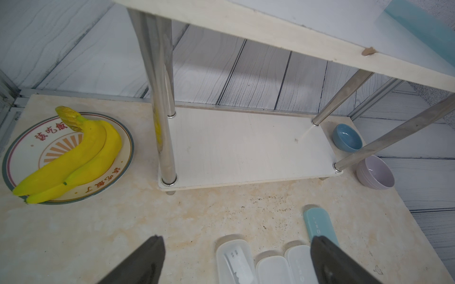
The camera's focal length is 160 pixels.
(1) As the image shows it, is the teal case at pixel (316, 217) left or right of the banana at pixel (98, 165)?
Solution: right
(2) Is the plate at pixel (49, 138) offset to the left relative to the end effector?
Solution: yes
(3) Looking from the plate at pixel (49, 138) in the image, is the teal case at pixel (316, 217) up or down?
Solution: down
(4) Image-space vertical direction needed to move the teal case at pixel (316, 217) onto the banana: up or down?
Solution: up
